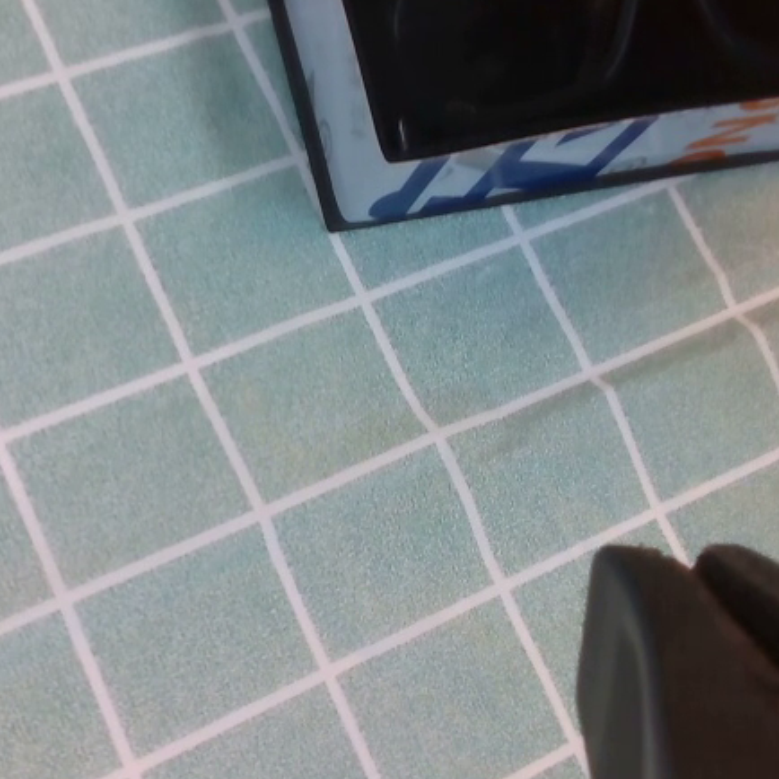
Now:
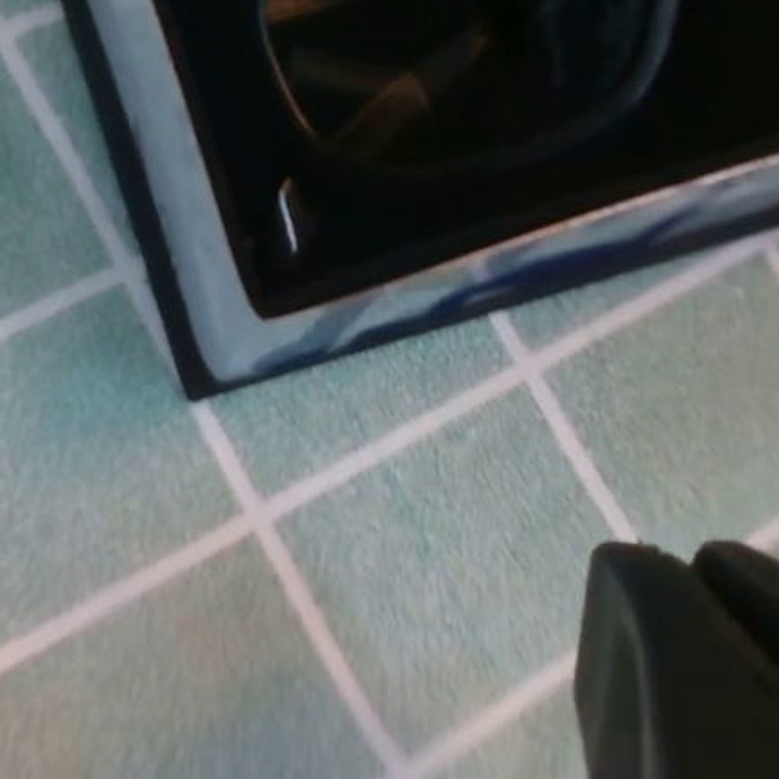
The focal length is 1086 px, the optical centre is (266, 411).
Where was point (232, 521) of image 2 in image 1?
[349, 298]
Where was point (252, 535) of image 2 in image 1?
[359, 307]
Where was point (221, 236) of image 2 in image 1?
[368, 122]
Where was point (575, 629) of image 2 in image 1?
[538, 380]
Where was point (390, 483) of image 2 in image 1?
[438, 290]
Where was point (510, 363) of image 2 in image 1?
[511, 234]
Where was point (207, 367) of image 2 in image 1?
[340, 213]
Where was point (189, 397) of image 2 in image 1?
[328, 230]
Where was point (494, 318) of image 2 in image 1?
[504, 208]
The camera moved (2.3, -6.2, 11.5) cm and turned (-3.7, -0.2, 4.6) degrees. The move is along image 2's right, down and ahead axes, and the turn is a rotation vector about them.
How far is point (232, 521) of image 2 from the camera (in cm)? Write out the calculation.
In image 1: (349, 298)
Lens distortion: small
With the camera's turn undone = (349, 298) rotated by (3.7, 0.2, -4.6) degrees = (341, 220)
Parallax in y = 220 - 521 = -301 px
Pixels from centre = 220 - 411 = -191 px
Depth = (focal length · move down - pixels from centre · move ahead) / parallax = (1086 · (-6.2) - (-191) · 11.5) / (-301) = (-6733.2 - (-2196.5)) / (-301) = -4536.7 / (-301) = 15.1 cm
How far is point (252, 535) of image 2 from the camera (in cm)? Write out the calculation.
In image 1: (359, 307)
Lens distortion: small
With the camera's turn undone = (359, 307) rotated by (3.7, 0.2, -4.6) degrees = (352, 228)
Parallax in y = 228 - 535 = -307 px
Pixels from centre = 228 - 411 = -183 px
Depth = (focal length · move down - pixels from centre · move ahead) / parallax = (1086 · (-6.2) - (-183) · 11.5) / (-307) = (-6733.2 - (-2104.5)) / (-307) = -4628.7 / (-307) = 15.1 cm
